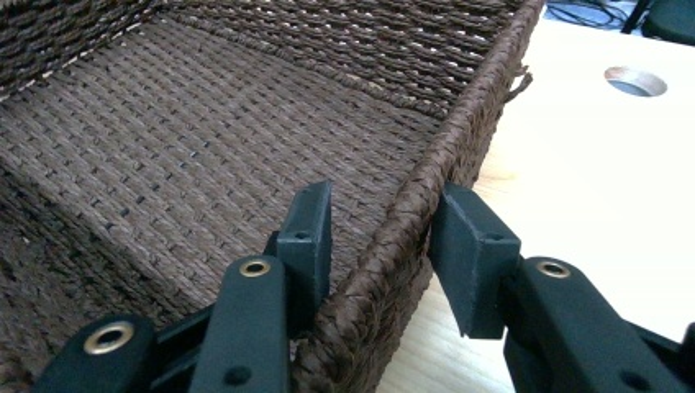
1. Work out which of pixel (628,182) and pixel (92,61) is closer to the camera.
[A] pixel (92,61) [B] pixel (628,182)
B
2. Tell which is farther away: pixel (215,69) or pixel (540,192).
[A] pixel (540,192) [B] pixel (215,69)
B
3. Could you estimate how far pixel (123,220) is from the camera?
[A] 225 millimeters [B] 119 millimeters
A
